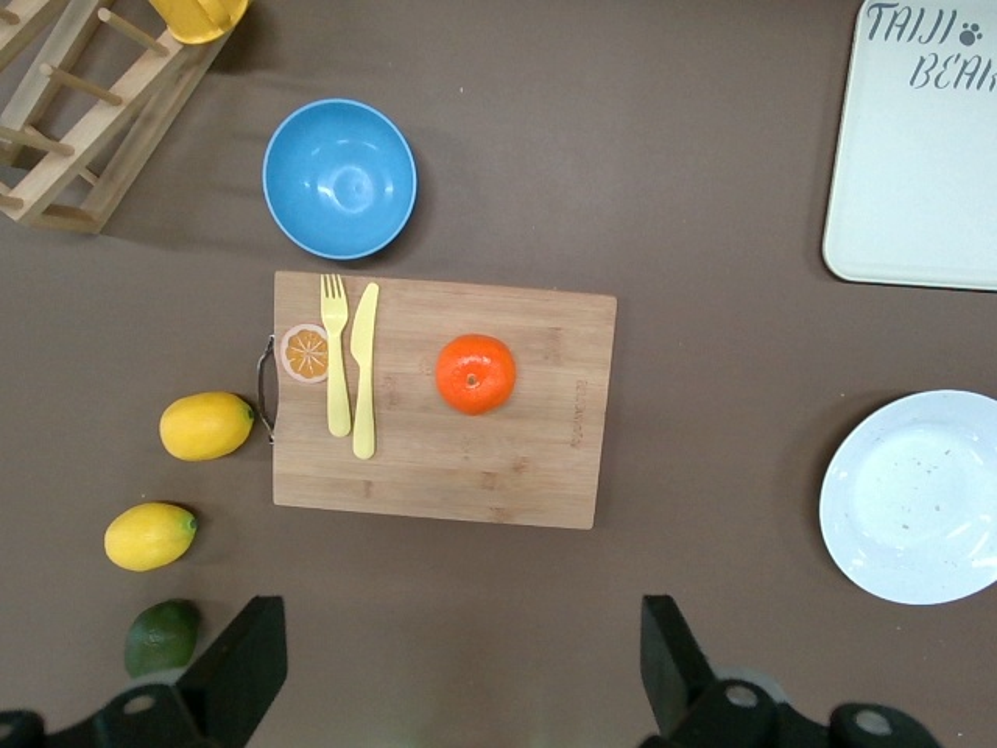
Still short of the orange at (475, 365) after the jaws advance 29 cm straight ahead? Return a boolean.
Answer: true
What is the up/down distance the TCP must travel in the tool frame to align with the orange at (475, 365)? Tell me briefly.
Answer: Target offset 4 cm up.
